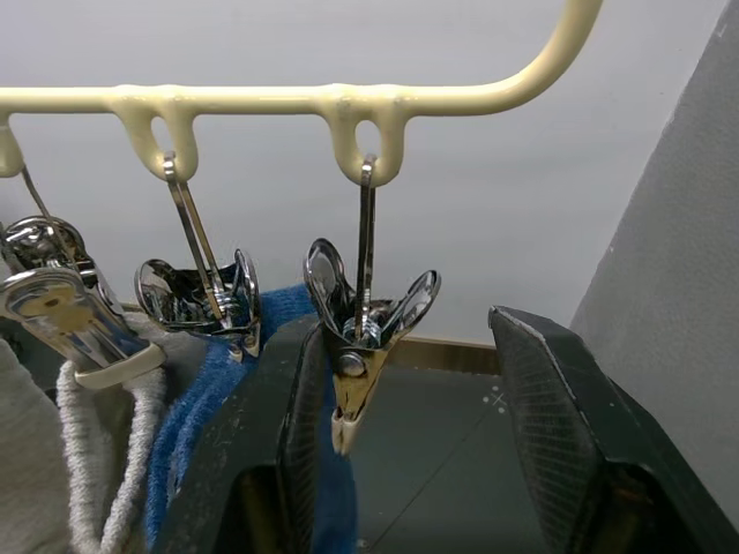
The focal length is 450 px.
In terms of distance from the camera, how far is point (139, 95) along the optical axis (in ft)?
0.381

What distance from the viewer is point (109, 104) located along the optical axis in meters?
0.119

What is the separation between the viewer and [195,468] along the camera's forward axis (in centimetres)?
6.3

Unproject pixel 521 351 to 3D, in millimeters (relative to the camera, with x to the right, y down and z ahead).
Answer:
(30, 15, 89)

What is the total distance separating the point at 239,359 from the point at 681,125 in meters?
0.789

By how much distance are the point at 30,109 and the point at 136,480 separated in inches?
4.27

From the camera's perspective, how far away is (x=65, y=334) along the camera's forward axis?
11.9cm

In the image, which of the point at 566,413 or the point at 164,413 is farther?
the point at 164,413

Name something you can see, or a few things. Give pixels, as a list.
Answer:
- empty metal clip (364, 336)

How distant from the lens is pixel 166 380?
0.430 feet

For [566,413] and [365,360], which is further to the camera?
[365,360]

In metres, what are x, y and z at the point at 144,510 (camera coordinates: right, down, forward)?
(-0.062, 0.065, 0.121)

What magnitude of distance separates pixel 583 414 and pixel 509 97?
0.075m

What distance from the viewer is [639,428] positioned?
0.065 meters

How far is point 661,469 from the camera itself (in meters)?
0.060

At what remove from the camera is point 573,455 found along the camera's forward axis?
0.067 metres

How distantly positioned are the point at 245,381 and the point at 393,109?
0.071 meters
